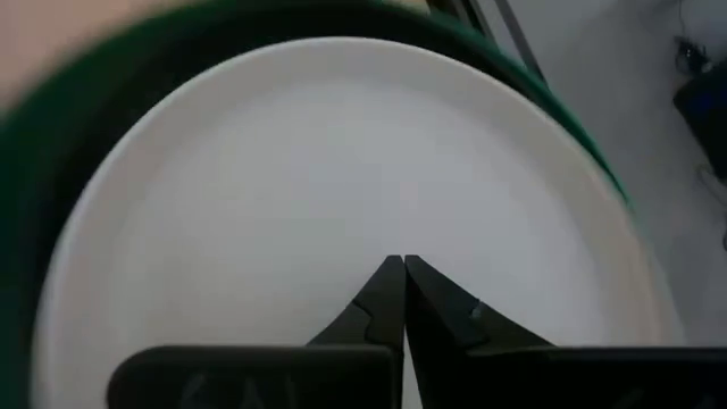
1. Please tell me the depth of the white plate at (341, 193) as seen from the camera. In cm, please.
About 15.3 centimeters from the camera.
2. What depth would a depth sensor at the camera report for the point at (114, 225) (cm)?
11.5 centimeters, roughly.
3. Ranking the point at (311, 182) and the point at (434, 308) by distance from the camera, which comes out farther?
Probably the point at (311, 182).
4. what is distance of the point at (638, 138) to the camera
In cm, please.
About 164.4 centimeters from the camera.
5. Looking at this photo, what's the depth of the point at (199, 68) (cm)?
The point at (199, 68) sits about 13.9 centimeters away.
6. Determine the distance from the point at (638, 138) to the white plate at (341, 193). In cm, please.
I get 196.7 centimeters.
7. Is the point at (563, 81) more distant from the camera than 85 centimeters?
yes
